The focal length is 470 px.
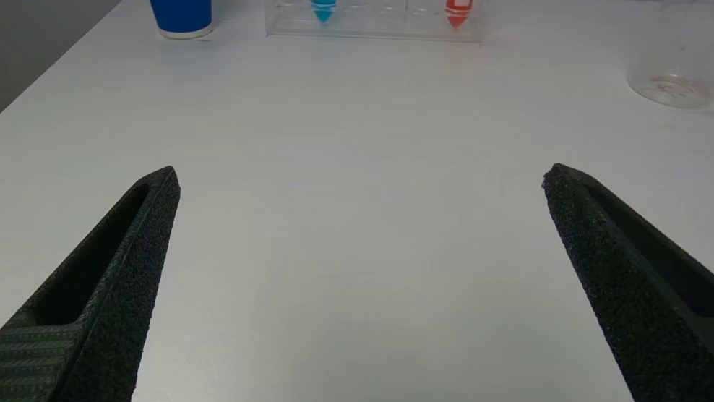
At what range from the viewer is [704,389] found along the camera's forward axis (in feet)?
0.234

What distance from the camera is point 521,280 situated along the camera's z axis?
0.911 ft

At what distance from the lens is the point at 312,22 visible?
1.736 ft

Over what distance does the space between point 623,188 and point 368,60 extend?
0.263 m

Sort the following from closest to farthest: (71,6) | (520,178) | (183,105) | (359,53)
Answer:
1. (520,178)
2. (183,105)
3. (359,53)
4. (71,6)

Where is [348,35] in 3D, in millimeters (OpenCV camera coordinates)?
(-10, -188, 524)

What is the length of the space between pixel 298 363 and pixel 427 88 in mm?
297

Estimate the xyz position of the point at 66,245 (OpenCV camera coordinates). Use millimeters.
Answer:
(-178, 27, 274)

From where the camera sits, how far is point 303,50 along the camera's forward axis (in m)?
0.488

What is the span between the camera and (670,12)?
0.432 meters

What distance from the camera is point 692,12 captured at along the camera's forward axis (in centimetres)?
41.7

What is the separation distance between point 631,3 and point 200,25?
0.580m

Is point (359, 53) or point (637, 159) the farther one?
point (359, 53)

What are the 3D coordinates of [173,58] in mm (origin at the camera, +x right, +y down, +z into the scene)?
(-186, -145, 460)

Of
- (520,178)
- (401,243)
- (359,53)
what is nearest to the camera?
(401,243)

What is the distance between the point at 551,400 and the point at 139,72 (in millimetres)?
427

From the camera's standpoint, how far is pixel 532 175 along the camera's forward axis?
35.1 cm

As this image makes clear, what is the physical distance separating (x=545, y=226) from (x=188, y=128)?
0.277 metres

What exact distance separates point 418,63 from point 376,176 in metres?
0.195

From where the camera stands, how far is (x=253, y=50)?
484 mm

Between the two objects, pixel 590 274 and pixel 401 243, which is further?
pixel 401 243

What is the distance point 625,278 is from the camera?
9.1 centimetres

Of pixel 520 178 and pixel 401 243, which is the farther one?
pixel 520 178
